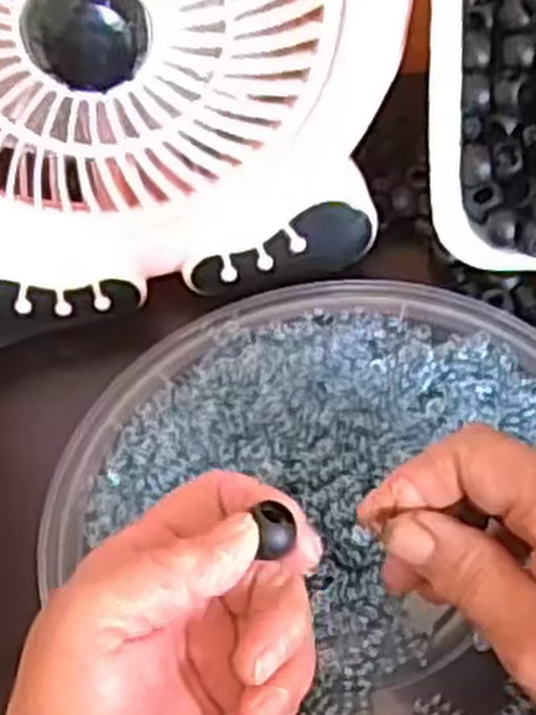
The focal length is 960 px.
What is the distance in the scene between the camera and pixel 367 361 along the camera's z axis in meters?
0.408

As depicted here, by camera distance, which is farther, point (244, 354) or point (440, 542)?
point (244, 354)

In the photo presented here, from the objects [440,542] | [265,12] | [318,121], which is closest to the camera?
[440,542]

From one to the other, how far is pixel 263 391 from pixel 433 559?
5.27 inches

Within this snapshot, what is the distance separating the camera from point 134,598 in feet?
0.862

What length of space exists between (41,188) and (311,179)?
0.371ft

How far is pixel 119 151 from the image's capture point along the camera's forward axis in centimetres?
40.4

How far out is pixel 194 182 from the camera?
43.6cm

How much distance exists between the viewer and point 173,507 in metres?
0.299

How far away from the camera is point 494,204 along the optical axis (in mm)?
436

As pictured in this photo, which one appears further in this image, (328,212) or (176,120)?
(328,212)

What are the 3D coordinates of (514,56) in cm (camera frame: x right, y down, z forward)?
(10.6, -12.6, 43.1)

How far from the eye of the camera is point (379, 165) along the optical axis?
498 millimetres

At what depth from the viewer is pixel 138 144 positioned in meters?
0.401

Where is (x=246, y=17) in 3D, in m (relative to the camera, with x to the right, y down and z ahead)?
(-0.006, -0.121, 0.379)

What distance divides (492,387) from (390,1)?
0.153 metres

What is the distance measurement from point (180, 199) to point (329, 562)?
0.570ft

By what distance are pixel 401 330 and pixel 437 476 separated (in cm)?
15.2

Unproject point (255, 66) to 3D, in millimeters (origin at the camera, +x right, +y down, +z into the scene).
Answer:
(-3, -109, 395)

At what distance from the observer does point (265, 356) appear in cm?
40.8

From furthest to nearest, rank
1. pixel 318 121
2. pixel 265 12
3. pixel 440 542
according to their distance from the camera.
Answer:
pixel 318 121
pixel 265 12
pixel 440 542

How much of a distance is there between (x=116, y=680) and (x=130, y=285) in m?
0.226
